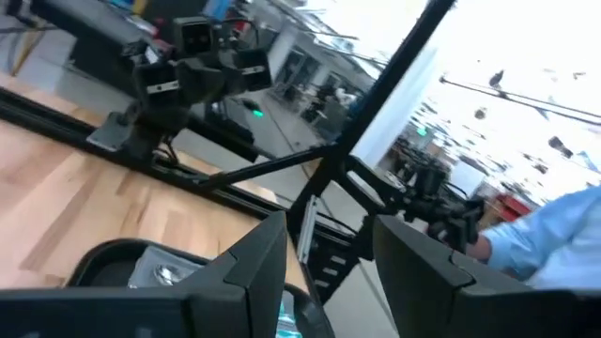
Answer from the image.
**Question:** How far does the surface at (550, 162) lie from the point of view of this shot?
Options: 2.05 m | 3.58 m | 6.27 m
**Answer:** 3.58 m

**Question:** the depth at the surface at (490, 92)?
Options: 3.95 m | 8.21 m | 17.06 m
**Answer:** 3.95 m

**Question:** If I'm looking through this camera, how far away is the surface at (516, 85)?
Options: 1.97 m | 3.79 m
**Answer:** 3.79 m

**Question:** which is deeper the surface at (168, 84) or the surface at (562, 144)
Options: the surface at (168, 84) | the surface at (562, 144)
**Answer:** the surface at (562, 144)

**Question:** How far does the surface at (554, 33) lie from the point of view of this shot?
Options: 3.11 m | 1.75 m
**Answer:** 3.11 m

